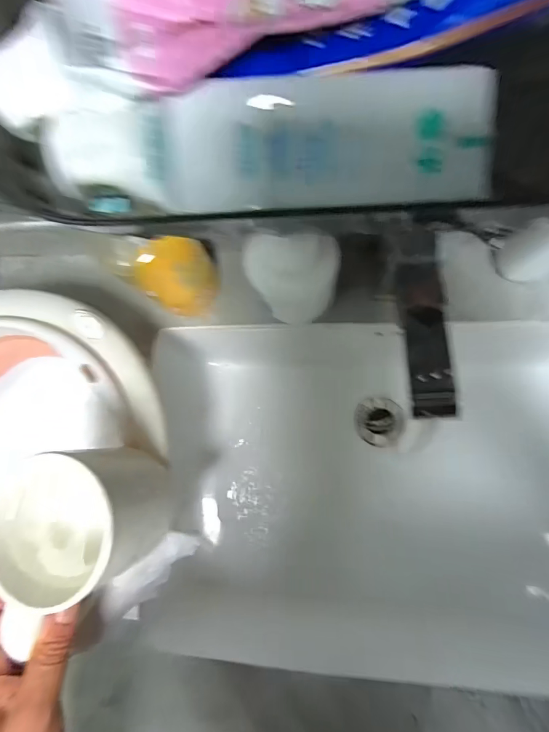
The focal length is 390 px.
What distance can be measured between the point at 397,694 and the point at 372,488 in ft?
0.647

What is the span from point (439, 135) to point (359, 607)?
0.492 metres

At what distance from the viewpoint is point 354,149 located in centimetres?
12.4

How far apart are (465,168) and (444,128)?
0.014 m

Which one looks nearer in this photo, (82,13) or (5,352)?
(82,13)

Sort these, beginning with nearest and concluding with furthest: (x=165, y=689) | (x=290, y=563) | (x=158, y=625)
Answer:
(x=165, y=689) → (x=158, y=625) → (x=290, y=563)

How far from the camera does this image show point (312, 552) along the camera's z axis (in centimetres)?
47.6

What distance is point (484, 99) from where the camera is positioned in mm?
121

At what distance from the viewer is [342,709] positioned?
1.120 feet

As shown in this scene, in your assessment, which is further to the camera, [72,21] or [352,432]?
[352,432]

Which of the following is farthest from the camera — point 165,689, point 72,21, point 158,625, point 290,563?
point 290,563

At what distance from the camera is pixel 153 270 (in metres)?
0.343

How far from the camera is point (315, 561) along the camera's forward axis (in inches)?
18.65

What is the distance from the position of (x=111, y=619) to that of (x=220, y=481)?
0.678 feet

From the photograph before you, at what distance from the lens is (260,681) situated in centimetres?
35.9

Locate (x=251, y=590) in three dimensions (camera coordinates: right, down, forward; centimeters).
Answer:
(-2.7, 26.6, 45.9)

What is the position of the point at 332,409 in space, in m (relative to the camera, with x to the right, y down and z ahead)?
(0.073, 0.055, 0.490)

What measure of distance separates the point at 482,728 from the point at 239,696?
0.699 feet

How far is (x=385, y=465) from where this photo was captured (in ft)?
1.579

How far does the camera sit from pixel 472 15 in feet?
0.369

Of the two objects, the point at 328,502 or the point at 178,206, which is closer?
the point at 178,206

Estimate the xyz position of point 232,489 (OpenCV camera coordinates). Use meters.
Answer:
(-0.053, 0.154, 0.485)
